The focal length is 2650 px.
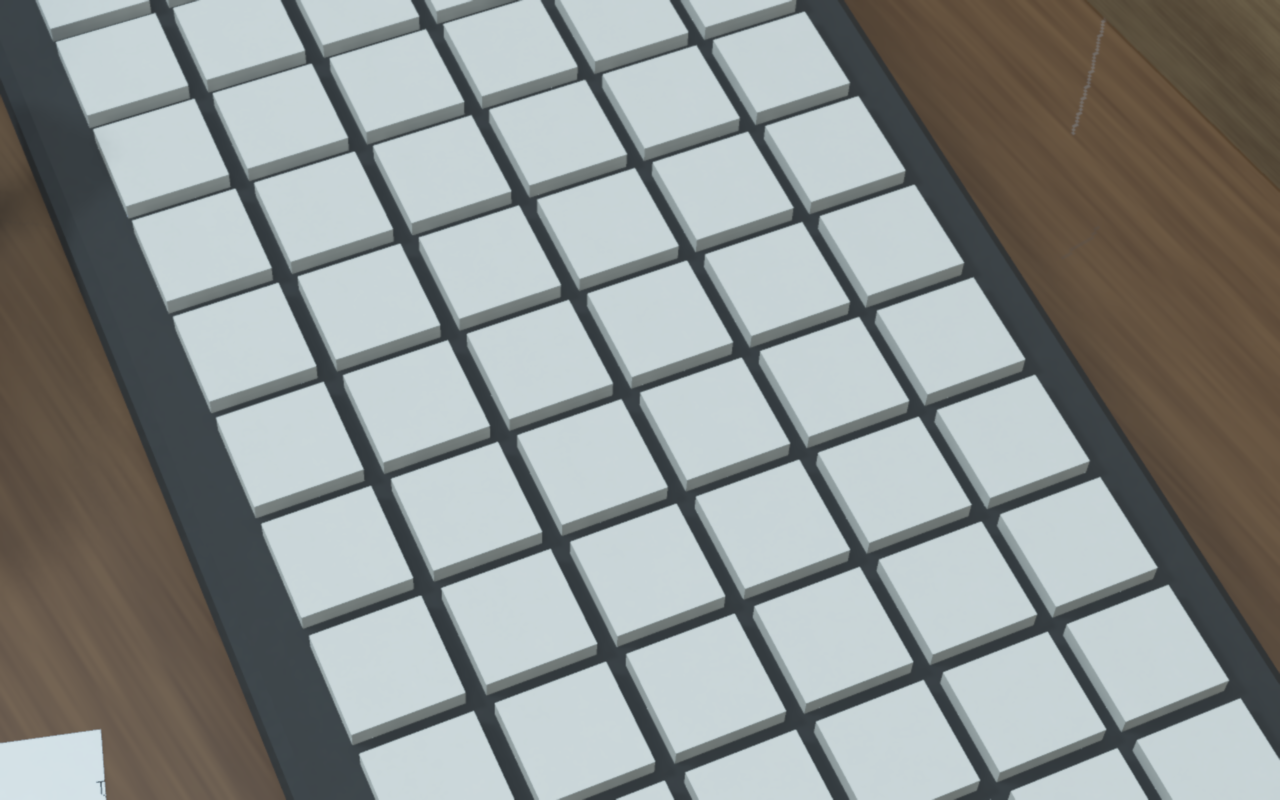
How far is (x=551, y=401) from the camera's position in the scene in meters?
0.38

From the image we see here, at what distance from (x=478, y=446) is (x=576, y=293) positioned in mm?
31

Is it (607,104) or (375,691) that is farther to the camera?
(607,104)

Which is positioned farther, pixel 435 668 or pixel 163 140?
pixel 163 140

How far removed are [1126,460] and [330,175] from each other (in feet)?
0.41

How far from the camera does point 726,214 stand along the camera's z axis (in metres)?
0.40

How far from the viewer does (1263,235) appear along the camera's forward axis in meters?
0.42

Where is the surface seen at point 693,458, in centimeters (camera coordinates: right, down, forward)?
(0.8, 0.8, 37.3)

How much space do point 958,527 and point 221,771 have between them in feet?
0.35

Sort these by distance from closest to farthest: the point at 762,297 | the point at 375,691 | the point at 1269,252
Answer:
the point at 375,691 < the point at 762,297 < the point at 1269,252

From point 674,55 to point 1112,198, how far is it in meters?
0.07

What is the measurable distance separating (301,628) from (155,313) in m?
0.06

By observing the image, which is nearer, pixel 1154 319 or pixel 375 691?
pixel 375 691

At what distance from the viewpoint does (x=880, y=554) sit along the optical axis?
1.210ft

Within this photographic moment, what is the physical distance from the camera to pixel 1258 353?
408 mm

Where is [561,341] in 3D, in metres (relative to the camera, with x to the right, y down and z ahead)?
(-0.011, -0.008, 0.384)

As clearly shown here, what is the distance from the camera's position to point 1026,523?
369 mm

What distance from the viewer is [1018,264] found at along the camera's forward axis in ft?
1.37

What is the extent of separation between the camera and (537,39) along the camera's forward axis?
16.38 inches

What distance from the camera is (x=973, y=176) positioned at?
0.43m

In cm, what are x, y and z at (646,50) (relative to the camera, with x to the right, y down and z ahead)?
(0.1, -5.5, 41.7)

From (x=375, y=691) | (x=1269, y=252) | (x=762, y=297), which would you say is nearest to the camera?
(x=375, y=691)

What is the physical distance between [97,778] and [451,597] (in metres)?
0.05
